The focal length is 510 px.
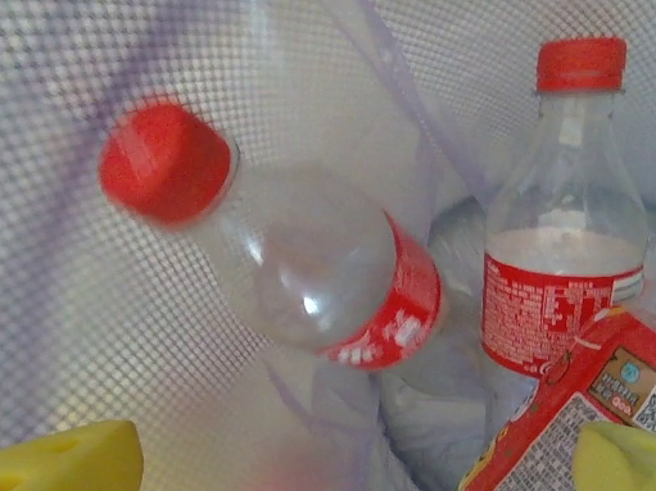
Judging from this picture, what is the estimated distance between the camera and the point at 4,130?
0.114 metres

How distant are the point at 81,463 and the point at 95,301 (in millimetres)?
64

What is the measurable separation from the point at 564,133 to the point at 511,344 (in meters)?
0.086

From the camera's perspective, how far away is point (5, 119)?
11.4cm

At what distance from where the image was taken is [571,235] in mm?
187

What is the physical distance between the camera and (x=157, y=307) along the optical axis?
14.9cm

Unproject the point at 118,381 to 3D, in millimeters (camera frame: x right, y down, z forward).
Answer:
(-56, 37, 137)

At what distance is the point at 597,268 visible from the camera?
18.3 cm

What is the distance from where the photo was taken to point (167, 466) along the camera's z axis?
146 millimetres

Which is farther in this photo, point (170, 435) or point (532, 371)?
point (532, 371)

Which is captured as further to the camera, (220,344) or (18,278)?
(220,344)

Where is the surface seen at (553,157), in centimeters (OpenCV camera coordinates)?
(8.7, -3.4, 19.2)

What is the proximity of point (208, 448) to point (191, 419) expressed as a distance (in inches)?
0.50

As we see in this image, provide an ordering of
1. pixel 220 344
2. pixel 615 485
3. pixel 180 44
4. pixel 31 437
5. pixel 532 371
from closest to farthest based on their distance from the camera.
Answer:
pixel 615 485 < pixel 31 437 < pixel 180 44 < pixel 220 344 < pixel 532 371

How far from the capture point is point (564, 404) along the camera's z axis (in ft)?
0.506

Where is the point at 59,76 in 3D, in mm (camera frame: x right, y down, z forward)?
(-62, -39, 119)

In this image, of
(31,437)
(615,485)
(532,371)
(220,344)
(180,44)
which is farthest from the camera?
(532,371)

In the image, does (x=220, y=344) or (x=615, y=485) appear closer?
(x=615, y=485)

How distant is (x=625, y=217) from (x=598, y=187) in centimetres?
1.5

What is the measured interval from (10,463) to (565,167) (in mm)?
190

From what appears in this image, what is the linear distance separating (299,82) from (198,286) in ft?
0.245

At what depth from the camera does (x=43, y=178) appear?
4.77 inches

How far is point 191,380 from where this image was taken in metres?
0.159
